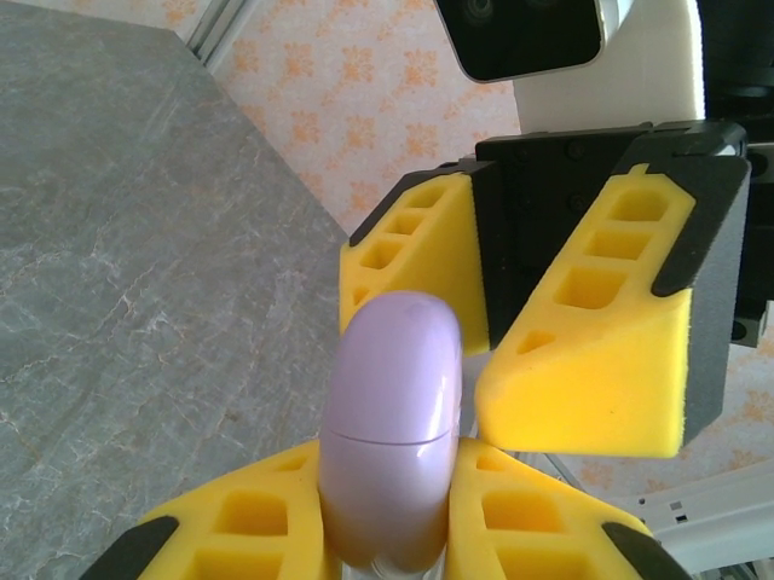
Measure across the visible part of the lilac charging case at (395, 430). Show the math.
Physical span ≈ 2.0 cm
Endpoints: (321, 425), (458, 435)
Apparent span = √((458 − 321)² + (435 − 425)²) = 137 px
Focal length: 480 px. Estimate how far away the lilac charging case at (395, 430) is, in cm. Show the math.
Depth = focal length × physical span ÷ apparent span = 480 × 2.0 ÷ 137 = 7.0 cm
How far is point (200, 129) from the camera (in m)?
0.592
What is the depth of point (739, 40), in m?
0.154
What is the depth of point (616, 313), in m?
0.080
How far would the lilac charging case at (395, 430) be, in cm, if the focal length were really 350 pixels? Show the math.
Depth = focal length × physical span ÷ apparent span = 350 × 2.0 ÷ 137 = 5.1 cm
